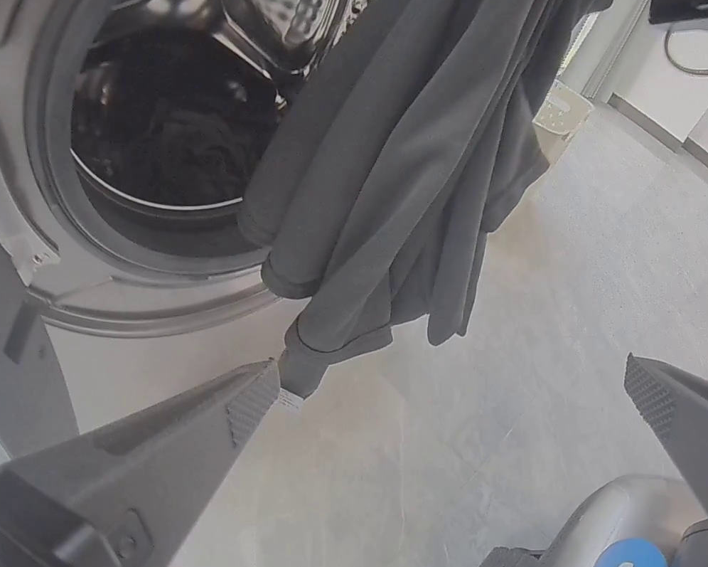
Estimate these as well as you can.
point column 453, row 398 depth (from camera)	66.0 cm
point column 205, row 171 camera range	37.6 cm
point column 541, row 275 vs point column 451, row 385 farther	point column 541, row 275
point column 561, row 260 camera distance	92.1 cm
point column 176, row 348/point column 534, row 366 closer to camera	point column 176, row 348
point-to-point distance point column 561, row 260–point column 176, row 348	92.9 cm
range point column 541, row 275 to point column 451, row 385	40.5 cm
